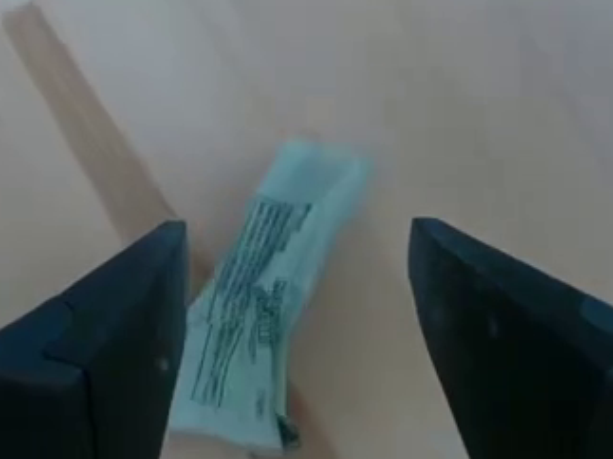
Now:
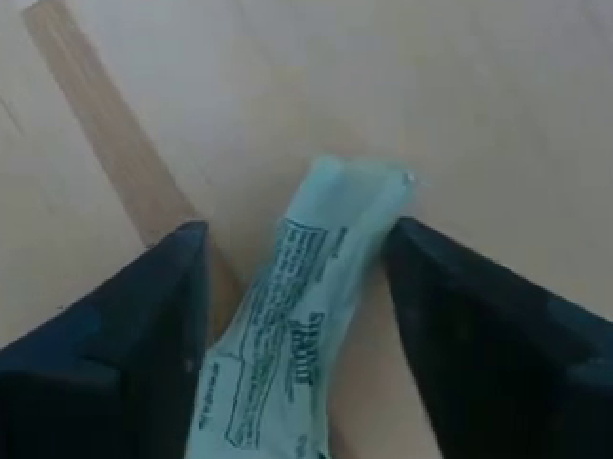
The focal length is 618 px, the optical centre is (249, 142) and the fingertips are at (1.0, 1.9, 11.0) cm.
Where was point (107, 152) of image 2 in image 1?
[85, 151]
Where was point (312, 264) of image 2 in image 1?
[277, 236]
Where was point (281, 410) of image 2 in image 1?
[244, 371]
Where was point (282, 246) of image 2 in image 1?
[251, 219]
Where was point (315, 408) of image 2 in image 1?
[275, 370]
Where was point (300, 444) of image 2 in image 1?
[260, 401]
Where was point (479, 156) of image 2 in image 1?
[423, 143]
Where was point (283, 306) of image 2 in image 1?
[250, 274]
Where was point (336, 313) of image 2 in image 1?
[298, 281]
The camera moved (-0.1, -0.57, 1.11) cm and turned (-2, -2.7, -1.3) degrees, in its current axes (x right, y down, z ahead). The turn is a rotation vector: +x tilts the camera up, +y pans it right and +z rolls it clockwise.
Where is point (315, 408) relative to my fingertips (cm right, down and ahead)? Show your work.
Same point in image 1: (275, 370)
Lens distortion: small
With the camera's turn undone = (275, 370) rotated by (2, 2.7, 1.3) degrees = (299, 347)
Parallax in y = 347 − 408 = -61 px
Pixels from centre = 347 − 142 = 205 px
Depth = (focal length × move down − pixels from centre × move ahead) / parallax = (618 × (-0.57) − 205 × 1.11) / (-61) = (-352.26 − 227.55) / (-61) = -579.81 / (-61) = 9.5 cm
Right of the camera = (x − centre x) × depth / focal length = (315 − 249) × 9.5 / 618 = 1.0 cm
Down from the camera = (y − centre y) × depth / focal length = (408 − 142) × 9.5 / 618 = 4.1 cm
From the fingertips = (right, down, depth) − fingertips = (1.0, 4.1, 9.5) − (1.0, 1.9, 11.0) = (0.0, 2.2, -1.5) cm
Would closing now pinch that exact spot? maybe
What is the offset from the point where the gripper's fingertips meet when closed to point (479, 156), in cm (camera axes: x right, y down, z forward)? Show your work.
Same point in image 1: (423, 143)
Lens distortion: small
With the camera's turn undone = (423, 143) rotated by (2, 2.7, 1.3) degrees = (455, 126)
Parallax in y = 126 − 156 = -30 px
Pixels from centre = 126 − 142 = -16 px
Depth = (focal length × move down − pixels from centre × move ahead) / parallax = (618 × (-0.57) − (-16) × 1.11) / (-30) = (-352.26 − (-17.76)) / (-30) = -334.5 / (-30) = 11.2 cm
Right of the camera = (x − centre x) × depth / focal length = (479 − 249) × 11.2 / 618 = 4.2 cm
Down from the camera = (y − centre y) × depth / focal length = (156 − 142) × 11.2 / 618 = 0.3 cm
From the fingertips = (right, down, depth) − fingertips = (4.2, 0.3, 11.2) − (1.0, 1.9, 11.0) = (3.2, -1.6, 0.2) cm
Would closing now pinch that exact spot? maybe
